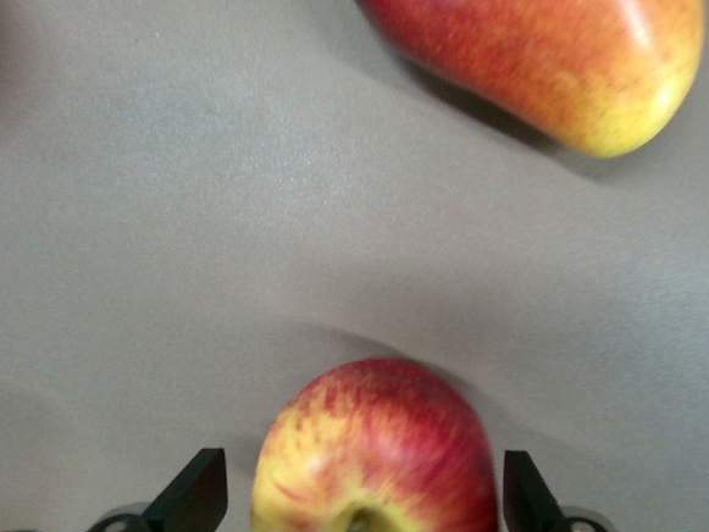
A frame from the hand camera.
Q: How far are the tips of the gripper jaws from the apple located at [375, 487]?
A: 5.3 centimeters
